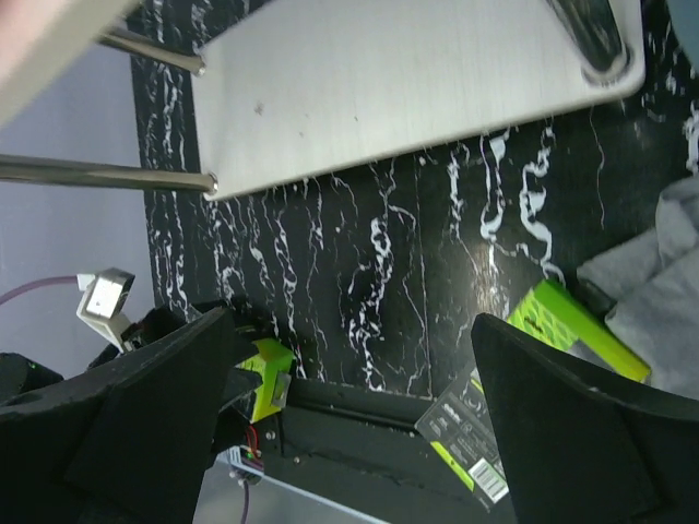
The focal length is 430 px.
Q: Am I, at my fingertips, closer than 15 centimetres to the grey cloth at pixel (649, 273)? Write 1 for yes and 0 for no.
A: 0
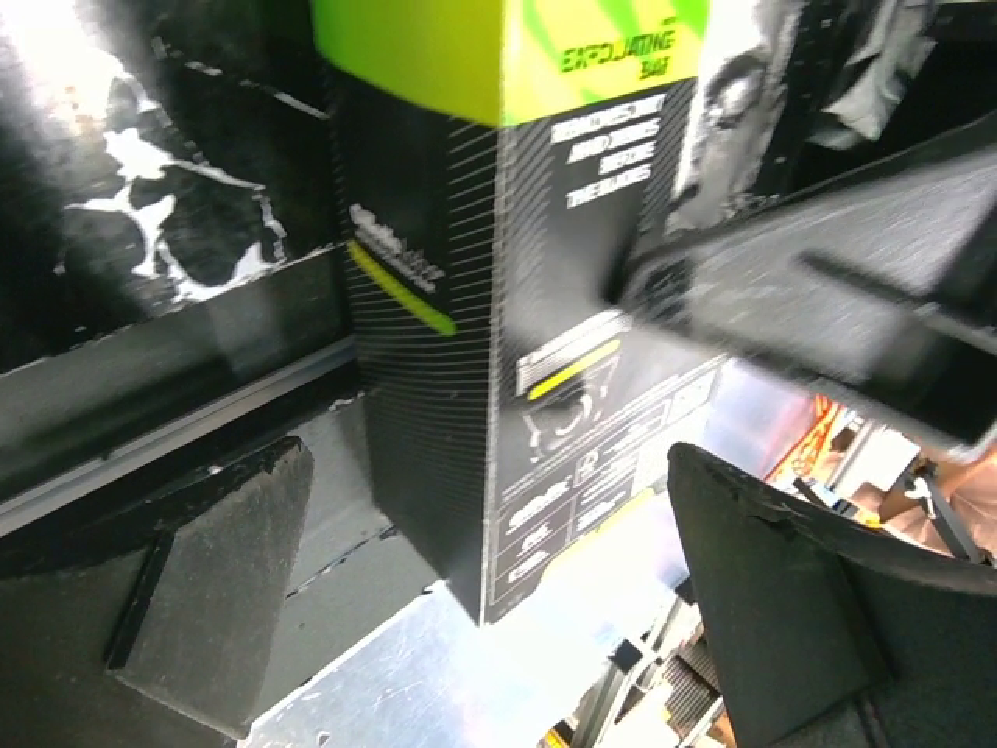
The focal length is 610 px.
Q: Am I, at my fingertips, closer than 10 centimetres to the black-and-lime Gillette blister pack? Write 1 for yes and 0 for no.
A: 1
